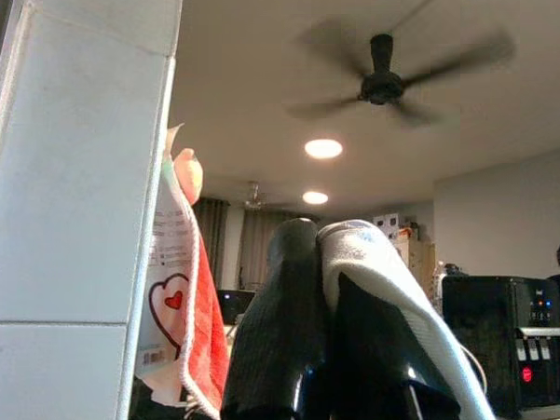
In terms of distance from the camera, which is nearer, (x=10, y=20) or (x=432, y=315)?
(x=432, y=315)

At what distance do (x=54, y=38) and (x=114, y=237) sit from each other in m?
0.221

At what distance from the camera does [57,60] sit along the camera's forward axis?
397 millimetres

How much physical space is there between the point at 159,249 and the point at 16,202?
182 mm

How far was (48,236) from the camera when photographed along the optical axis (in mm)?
363

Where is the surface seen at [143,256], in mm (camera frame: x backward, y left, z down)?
(-405, 146, 50)

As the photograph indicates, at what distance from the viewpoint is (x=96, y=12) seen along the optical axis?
16.75 inches

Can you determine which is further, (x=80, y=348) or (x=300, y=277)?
(x=80, y=348)

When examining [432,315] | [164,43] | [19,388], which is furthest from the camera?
[164,43]

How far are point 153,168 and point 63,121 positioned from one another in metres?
0.098

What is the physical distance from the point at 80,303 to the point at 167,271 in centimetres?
13.9

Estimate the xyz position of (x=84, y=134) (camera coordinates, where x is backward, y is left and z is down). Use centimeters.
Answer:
(-39.4, 20.4, -7.9)

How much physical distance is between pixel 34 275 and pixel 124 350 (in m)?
0.111

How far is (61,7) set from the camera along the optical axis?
409mm

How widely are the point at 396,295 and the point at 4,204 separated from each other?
39.6 centimetres

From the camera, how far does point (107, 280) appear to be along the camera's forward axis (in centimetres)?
38.2

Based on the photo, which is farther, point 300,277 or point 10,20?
point 10,20

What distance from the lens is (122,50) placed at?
0.430 metres

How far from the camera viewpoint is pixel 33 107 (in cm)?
37.8

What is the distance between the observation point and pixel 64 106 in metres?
0.391

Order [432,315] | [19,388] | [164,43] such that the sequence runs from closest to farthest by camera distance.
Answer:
[432,315] < [19,388] < [164,43]

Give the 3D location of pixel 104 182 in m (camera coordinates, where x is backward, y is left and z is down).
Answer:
(-0.396, 0.183, -0.029)

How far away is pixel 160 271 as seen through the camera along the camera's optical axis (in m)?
0.497
